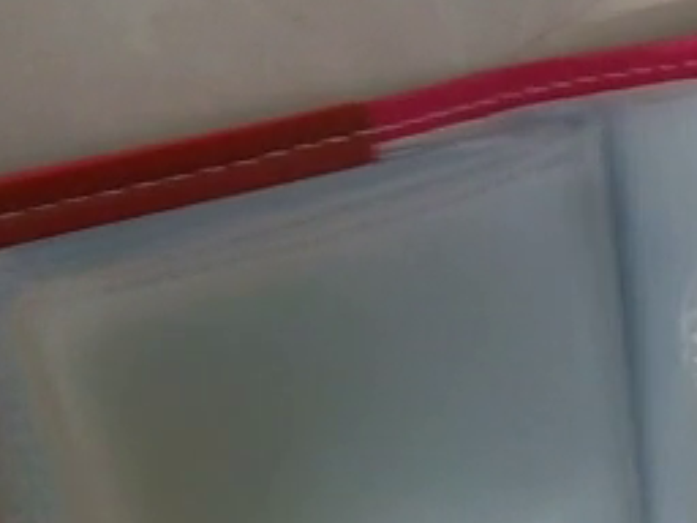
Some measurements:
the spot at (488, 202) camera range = 4.2in.
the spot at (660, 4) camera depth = 4.7in.
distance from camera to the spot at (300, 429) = 4.2in.
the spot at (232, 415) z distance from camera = 4.1in.
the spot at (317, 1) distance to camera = 4.2in.
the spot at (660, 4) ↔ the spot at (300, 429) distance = 2.4in.
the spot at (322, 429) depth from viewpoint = 4.2in.
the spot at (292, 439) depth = 4.2in.
